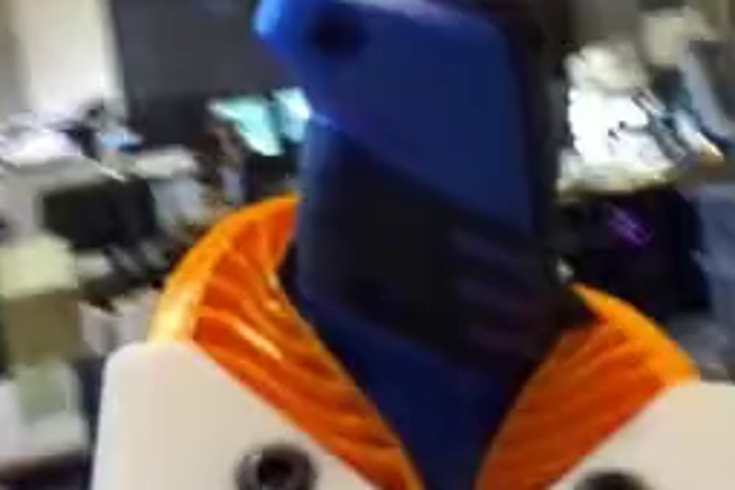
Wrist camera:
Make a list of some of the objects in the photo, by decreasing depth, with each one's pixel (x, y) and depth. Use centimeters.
- black computer monitor: [162, 122]; 585.8 cm
- black computer monitor: [87, 214]; 467.7 cm

